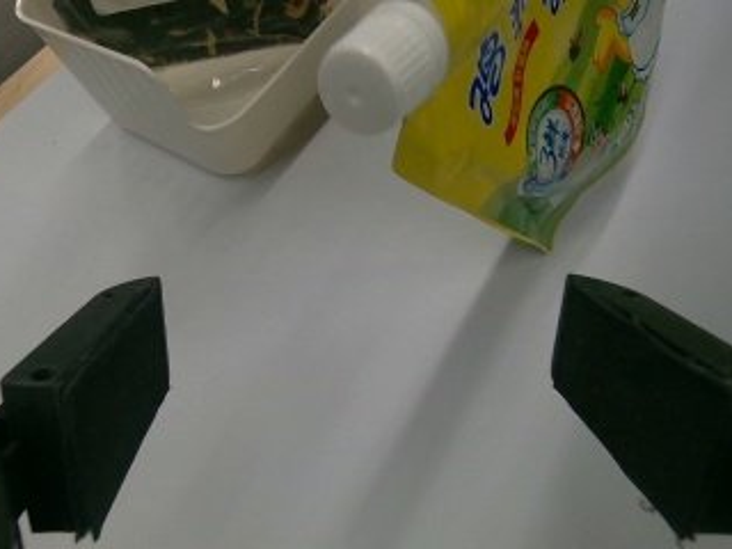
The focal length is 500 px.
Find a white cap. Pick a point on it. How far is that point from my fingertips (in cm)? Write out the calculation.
Where the fingertips would meet: at (348, 307), depth ≈ 11.4 cm
White cap: at (385, 62), depth ≈ 9.0 cm
Ahead = object depth − fingertip depth = 9.0 − 11.4 = -2.4 cm
Right of the fingertips ≈ 0.5 cm
Down from the fingertips ≈ -4.6 cm
Straight-line distance = √(ahead² + right² + down²) = √((-2.4)² + 0.5² + (-4.6)²) = 5.2 cm
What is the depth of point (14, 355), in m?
0.274
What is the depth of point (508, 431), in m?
0.212
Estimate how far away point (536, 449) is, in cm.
20.7
